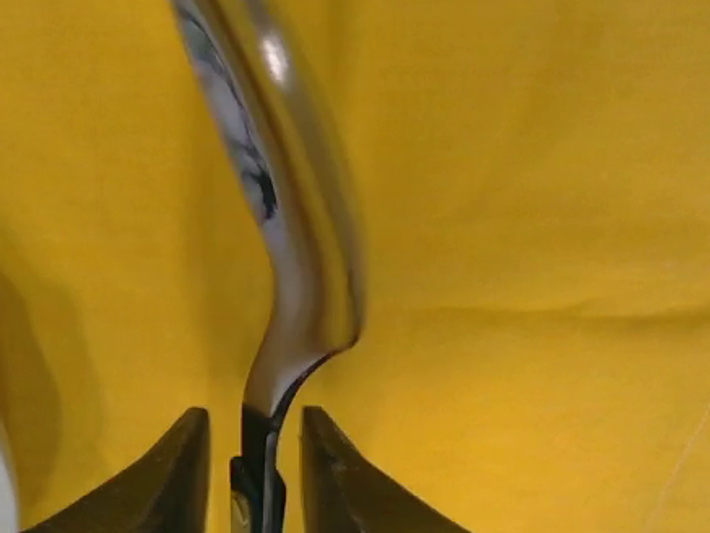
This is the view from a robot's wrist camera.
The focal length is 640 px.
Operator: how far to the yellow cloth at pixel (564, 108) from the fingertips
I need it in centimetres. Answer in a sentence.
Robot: The distance from the fingertips to the yellow cloth is 9.1 cm.
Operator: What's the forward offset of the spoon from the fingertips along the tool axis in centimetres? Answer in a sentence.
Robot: The along-axis distance from the fingertips to the spoon works out to 1.7 cm.
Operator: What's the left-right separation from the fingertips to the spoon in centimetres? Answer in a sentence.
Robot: The sideways correction needed to align the end effector with the spoon is 0.5 cm right.
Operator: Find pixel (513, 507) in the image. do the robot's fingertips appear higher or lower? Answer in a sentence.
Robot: The robot's fingertips are higher in the image.
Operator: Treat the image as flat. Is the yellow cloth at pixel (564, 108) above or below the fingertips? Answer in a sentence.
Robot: The yellow cloth at pixel (564, 108) appears above the fingertips in the image.
